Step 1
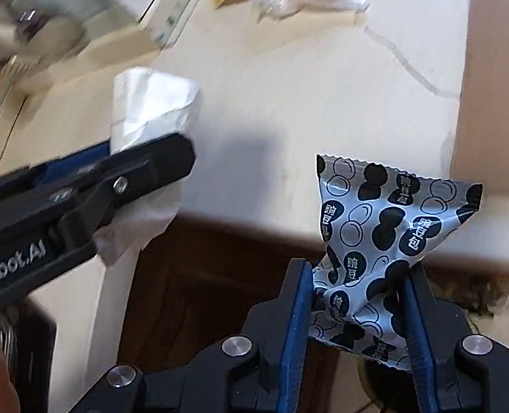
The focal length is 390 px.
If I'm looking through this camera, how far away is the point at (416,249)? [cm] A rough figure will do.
10 cm.
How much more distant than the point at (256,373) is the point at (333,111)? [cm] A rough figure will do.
20 cm.
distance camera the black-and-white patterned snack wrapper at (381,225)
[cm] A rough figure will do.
11 cm.
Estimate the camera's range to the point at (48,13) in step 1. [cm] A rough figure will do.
40 cm.
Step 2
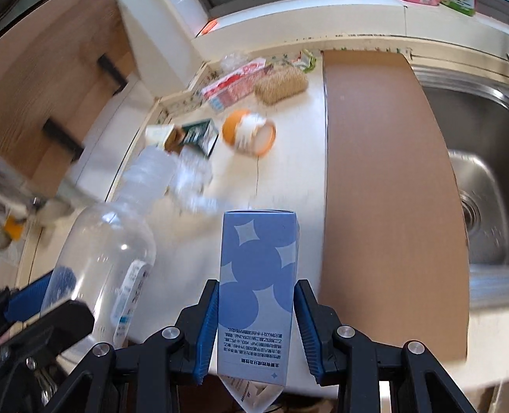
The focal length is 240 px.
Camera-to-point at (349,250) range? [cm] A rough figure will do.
23 cm.
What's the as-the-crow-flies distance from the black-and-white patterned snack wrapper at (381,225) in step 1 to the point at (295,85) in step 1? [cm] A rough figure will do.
22 cm.
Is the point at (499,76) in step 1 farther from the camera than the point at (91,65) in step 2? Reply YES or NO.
NO.
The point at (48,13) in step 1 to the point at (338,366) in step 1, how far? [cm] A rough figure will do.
97 cm.
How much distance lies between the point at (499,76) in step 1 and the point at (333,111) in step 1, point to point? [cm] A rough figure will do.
12 cm.
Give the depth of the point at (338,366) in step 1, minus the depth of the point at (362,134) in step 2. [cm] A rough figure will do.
66 cm.
